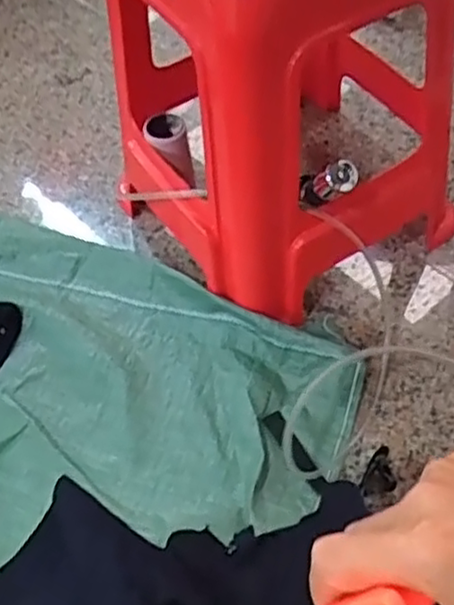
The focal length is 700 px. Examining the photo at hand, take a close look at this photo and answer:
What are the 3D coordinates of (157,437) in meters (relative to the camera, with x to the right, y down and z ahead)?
(-0.091, 0.178, 0.928)

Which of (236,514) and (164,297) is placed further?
(164,297)

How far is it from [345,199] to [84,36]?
0.81 m

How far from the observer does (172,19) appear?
0.73 meters

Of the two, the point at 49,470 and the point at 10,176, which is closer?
the point at 49,470

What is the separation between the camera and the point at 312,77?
1153mm

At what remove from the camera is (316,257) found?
890 mm

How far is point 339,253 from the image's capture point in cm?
87.4

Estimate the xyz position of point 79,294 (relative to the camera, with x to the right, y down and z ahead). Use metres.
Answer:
(-0.219, -0.012, 1.061)

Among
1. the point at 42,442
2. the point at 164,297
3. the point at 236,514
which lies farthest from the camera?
the point at 164,297

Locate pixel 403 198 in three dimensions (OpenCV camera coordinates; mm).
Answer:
(240, -142, 942)

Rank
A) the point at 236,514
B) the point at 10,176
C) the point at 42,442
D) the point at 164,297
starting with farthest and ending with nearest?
1. the point at 10,176
2. the point at 164,297
3. the point at 42,442
4. the point at 236,514

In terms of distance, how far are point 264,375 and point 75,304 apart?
0.31 m

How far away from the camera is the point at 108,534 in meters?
0.43

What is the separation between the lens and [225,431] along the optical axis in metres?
0.92

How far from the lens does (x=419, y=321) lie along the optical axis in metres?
0.98

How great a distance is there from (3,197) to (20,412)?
0.41 meters

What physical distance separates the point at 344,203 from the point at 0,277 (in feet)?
1.81

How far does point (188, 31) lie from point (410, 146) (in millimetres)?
587

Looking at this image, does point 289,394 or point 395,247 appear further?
point 395,247

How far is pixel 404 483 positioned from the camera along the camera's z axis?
0.85 metres

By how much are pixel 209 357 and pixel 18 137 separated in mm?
582

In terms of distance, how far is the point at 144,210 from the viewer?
43.96 inches
